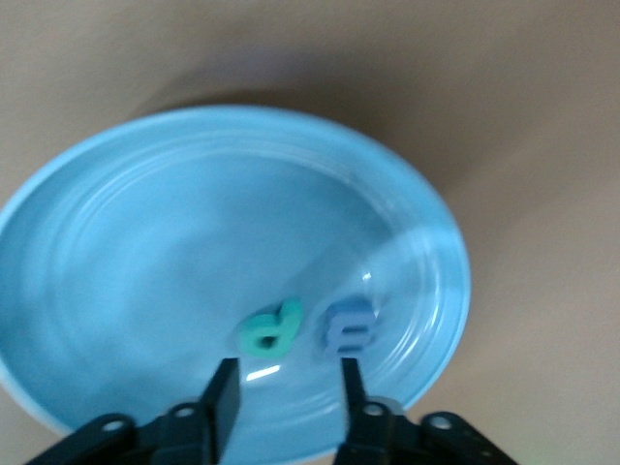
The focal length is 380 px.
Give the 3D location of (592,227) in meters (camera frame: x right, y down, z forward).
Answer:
(0.142, -0.005, 0.189)

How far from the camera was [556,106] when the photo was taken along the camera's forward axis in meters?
0.154

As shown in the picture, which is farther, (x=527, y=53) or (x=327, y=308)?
(x=327, y=308)

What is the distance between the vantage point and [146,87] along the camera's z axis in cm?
13.0

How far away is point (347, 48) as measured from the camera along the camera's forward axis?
0.436 feet

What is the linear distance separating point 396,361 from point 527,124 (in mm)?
129

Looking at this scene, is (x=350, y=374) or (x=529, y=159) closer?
(x=350, y=374)

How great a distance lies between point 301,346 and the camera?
19.3cm

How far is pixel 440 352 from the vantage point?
0.184m

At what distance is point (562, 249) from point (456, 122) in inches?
3.85

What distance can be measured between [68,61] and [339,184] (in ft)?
0.333

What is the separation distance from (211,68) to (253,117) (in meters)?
0.031

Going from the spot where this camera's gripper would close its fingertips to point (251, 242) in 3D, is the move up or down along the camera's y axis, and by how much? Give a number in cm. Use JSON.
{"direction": "up", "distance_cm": 6.0}

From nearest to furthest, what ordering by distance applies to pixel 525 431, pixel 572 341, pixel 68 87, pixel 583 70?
pixel 68 87 < pixel 583 70 < pixel 572 341 < pixel 525 431

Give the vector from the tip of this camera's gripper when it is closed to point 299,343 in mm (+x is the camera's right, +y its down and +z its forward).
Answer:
(4, -8, 28)

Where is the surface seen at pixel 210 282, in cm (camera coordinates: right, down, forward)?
(-4.5, 2.0, 16.6)

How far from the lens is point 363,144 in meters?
0.125

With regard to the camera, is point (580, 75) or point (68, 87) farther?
point (580, 75)

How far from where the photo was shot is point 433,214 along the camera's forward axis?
14.5 cm

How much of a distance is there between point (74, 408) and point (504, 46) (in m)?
0.238

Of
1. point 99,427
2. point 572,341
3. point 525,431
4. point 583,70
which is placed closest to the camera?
point 99,427

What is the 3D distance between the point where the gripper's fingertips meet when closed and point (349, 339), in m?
0.039

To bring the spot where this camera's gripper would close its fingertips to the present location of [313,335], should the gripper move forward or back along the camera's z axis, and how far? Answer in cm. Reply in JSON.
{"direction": "forward", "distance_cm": 2.6}

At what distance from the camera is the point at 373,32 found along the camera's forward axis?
0.132 meters

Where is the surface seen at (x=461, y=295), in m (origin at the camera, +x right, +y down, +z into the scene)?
(0.065, 0.026, 0.164)

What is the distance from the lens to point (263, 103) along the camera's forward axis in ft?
0.455

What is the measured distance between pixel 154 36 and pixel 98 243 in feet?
0.262
